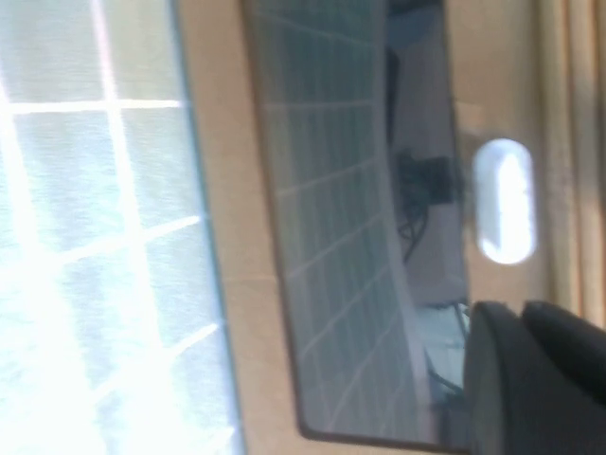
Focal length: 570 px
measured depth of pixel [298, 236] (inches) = 9.0
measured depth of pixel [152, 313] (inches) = 8.8
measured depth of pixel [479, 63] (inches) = 7.1
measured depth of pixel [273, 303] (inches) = 9.2
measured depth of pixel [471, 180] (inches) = 7.4
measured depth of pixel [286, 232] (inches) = 9.0
